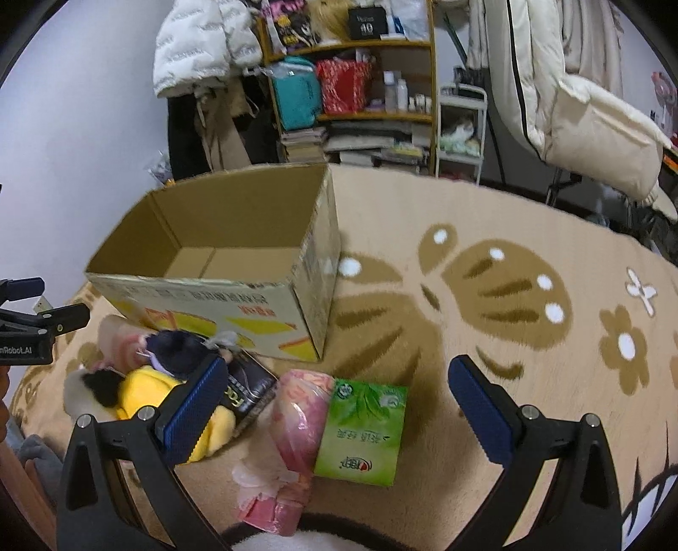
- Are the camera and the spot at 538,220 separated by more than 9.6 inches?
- Yes
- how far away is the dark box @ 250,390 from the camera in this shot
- 7.4 inches
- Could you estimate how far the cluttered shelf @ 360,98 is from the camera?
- 34.6 inches
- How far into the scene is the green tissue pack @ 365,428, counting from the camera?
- 6.0 inches
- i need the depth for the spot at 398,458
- 6.2 inches
